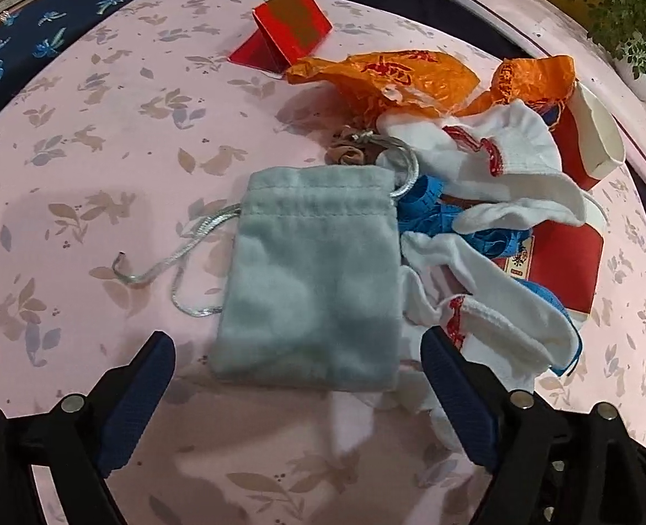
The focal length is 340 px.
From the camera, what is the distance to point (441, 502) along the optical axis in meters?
0.124

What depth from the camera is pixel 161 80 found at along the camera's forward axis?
0.198 meters

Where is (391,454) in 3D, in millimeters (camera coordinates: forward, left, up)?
(131, -32, -85)

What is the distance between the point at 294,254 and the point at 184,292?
52 mm

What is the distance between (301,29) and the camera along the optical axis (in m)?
0.211

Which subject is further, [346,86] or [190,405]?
[346,86]

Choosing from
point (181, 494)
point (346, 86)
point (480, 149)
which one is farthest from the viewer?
point (346, 86)

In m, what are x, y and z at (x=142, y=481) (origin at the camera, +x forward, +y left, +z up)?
(0.103, 0.070, -0.092)

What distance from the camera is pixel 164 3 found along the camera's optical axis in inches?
10.02

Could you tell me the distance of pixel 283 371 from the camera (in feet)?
0.424

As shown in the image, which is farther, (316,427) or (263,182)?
(263,182)

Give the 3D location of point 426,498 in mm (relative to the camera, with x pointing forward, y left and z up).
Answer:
(124, -50, -109)

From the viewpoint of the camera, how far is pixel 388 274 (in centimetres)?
13.7

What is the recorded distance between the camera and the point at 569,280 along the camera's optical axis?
0.136 metres

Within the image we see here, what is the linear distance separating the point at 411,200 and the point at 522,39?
16.57 inches

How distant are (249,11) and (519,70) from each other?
0.836ft

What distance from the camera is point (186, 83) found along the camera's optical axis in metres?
0.199

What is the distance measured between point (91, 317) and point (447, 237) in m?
0.160

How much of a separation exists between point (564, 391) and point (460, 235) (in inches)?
5.03

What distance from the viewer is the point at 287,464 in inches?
4.75

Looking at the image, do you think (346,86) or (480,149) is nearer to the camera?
(480,149)

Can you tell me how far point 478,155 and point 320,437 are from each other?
0.449ft

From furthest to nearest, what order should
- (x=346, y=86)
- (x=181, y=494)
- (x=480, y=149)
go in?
(x=346, y=86), (x=480, y=149), (x=181, y=494)
